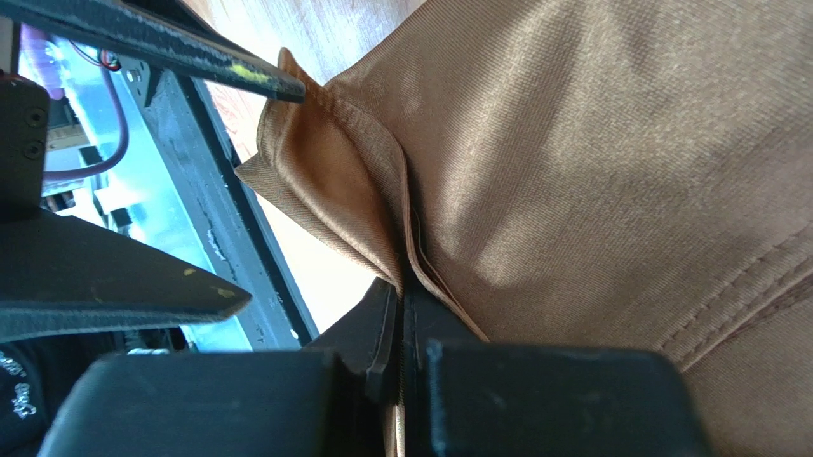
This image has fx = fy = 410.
Lining my fingers up with the cloth at 549,156 takes a sideways move of 35 mm right.
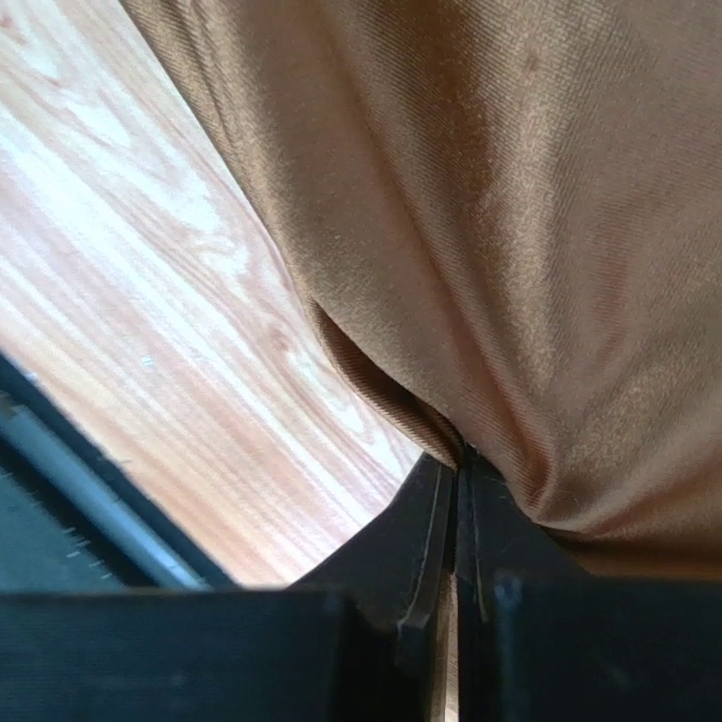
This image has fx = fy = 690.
Lining my fingers up with the cloth at 711,244 takes a sideways move of 45 mm right.
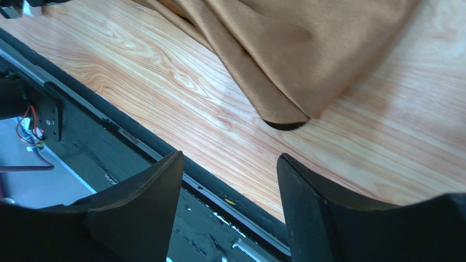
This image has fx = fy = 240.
Lining my fingers up with the cloth at 295,46 takes a sideways move of 43 mm right.
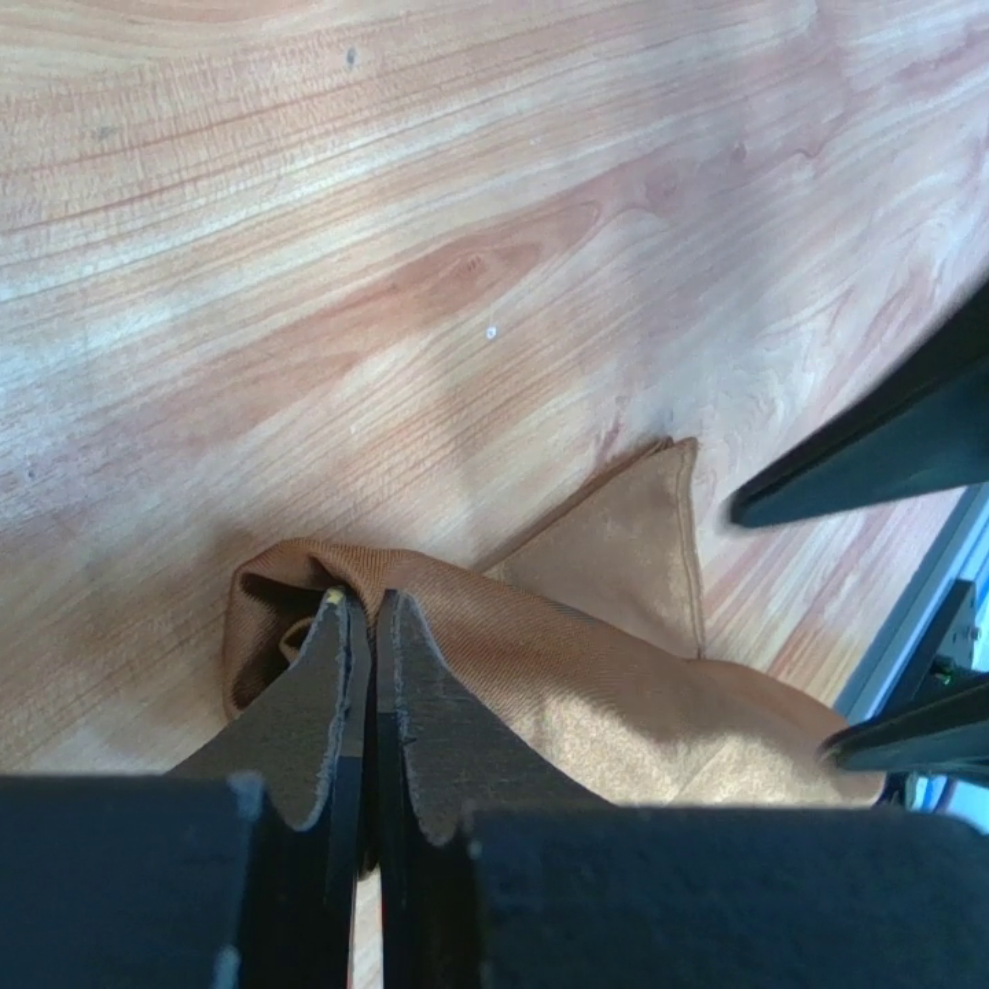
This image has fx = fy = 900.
Lining my fingers up with the cloth at 668,725 takes a sideways move of 81 mm right.
